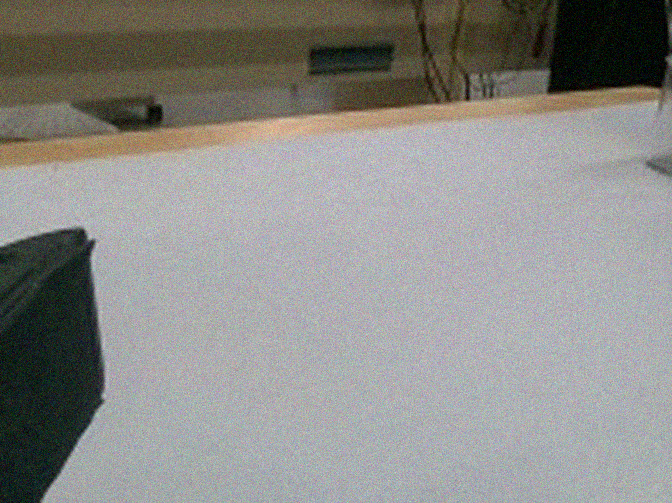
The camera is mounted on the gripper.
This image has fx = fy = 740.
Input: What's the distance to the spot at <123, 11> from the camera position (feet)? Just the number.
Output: 4.6
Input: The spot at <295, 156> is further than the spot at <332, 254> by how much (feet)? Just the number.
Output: 0.4
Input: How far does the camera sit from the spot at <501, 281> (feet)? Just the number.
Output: 1.1
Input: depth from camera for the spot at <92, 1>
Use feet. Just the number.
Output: 4.5
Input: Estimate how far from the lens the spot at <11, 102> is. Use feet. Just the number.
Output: 4.6
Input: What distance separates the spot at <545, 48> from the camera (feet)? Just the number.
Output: 5.9
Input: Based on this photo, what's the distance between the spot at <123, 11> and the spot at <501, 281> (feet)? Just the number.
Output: 4.1
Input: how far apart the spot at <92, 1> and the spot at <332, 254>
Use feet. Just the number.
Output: 3.9
